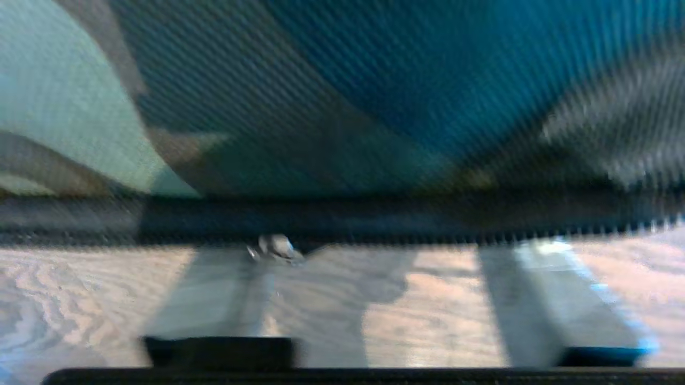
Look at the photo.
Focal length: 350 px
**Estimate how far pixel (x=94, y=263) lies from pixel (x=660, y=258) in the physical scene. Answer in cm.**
My estimate is 45.8 centimetres.

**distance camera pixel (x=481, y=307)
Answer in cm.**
Somewhere near 29.4 centimetres.

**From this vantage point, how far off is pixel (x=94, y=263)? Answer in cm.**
Looks like 30.4 centimetres.

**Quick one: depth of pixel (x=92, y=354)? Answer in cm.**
Its depth is about 37.7 centimetres.

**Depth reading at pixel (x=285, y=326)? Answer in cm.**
32.7 centimetres.

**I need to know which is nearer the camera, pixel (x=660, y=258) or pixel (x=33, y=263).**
Pixel (x=660, y=258), by the look of it.

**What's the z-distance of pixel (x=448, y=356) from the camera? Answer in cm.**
33.2 centimetres or so.

